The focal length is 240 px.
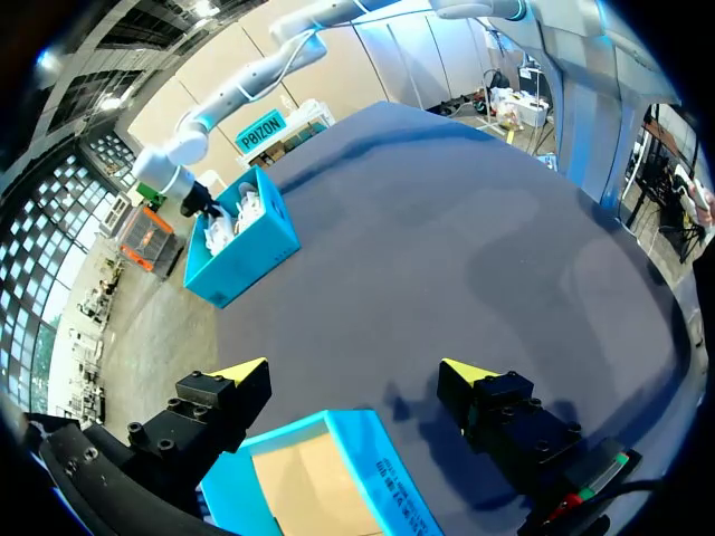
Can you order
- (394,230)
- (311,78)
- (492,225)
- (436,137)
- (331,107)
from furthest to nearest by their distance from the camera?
1. (331,107)
2. (311,78)
3. (436,137)
4. (394,230)
5. (492,225)

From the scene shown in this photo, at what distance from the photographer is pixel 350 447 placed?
0.196 m

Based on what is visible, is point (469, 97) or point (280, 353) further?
point (469, 97)

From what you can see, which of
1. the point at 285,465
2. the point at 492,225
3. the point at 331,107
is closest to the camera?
the point at 285,465

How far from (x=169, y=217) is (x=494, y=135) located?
262.55 inches

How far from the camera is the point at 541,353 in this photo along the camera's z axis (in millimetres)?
259

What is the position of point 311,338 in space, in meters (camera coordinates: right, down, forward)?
(-0.085, 0.125, 0.436)

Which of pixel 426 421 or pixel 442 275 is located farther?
pixel 442 275

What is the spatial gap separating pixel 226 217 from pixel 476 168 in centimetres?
73.3

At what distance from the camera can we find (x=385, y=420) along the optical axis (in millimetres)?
309

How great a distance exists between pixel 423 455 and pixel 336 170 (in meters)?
0.766

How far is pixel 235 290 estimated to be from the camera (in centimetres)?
57.5

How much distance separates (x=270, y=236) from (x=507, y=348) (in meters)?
0.521

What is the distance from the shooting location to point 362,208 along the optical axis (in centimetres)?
56.3

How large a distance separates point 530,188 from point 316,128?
1.848 meters

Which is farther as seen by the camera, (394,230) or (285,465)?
(394,230)

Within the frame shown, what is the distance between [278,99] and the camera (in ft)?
5.632

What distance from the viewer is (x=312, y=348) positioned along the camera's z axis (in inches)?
16.69

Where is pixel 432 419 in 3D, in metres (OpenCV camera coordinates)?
(0.113, 0.212, 0.283)

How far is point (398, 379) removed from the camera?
337 millimetres

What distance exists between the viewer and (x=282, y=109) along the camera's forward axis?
5.902 feet

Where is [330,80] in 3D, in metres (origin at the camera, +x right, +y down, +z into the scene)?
(-0.234, -1.782, 1.636)

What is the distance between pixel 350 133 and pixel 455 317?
2.711ft
